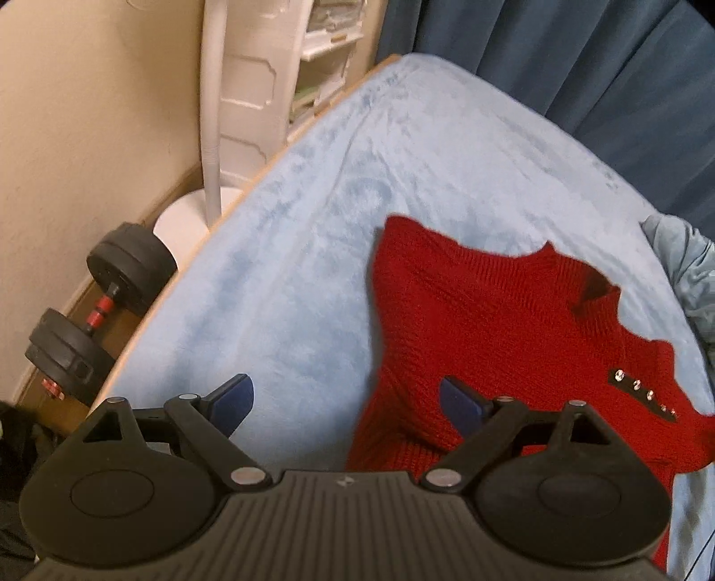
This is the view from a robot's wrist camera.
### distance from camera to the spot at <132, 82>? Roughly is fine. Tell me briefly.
0.44 m or so.

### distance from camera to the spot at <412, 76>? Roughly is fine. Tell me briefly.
0.64 m or so.

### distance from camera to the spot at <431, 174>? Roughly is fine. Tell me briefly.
0.39 m or so.

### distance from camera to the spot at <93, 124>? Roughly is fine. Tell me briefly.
0.40 m or so.

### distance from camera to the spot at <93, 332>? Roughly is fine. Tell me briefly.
0.50 m or so.

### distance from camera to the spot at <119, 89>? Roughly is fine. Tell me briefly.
0.42 m or so.

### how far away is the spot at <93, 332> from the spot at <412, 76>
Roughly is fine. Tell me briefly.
Roughly 0.87 m in a straight line.

